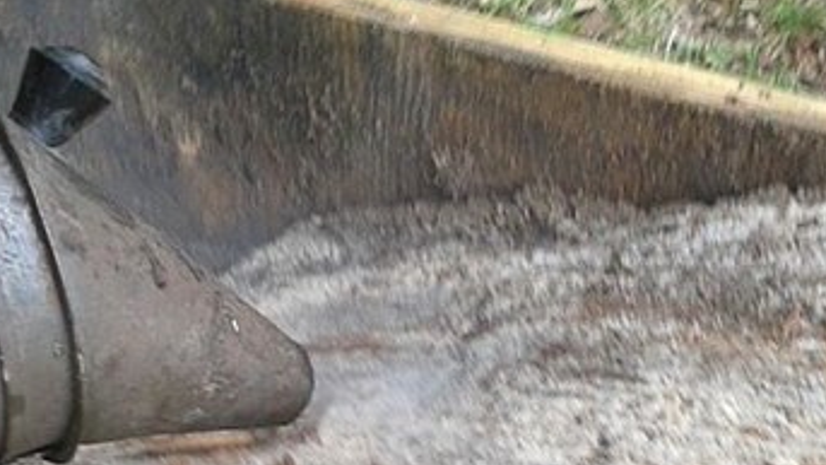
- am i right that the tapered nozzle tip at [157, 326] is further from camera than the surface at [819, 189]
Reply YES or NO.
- NO
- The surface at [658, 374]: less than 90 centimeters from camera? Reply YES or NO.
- YES
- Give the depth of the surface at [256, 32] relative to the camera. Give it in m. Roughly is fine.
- 0.74 meters
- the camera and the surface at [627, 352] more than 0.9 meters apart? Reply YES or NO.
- NO
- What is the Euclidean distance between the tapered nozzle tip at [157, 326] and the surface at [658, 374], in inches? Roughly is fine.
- 7 inches
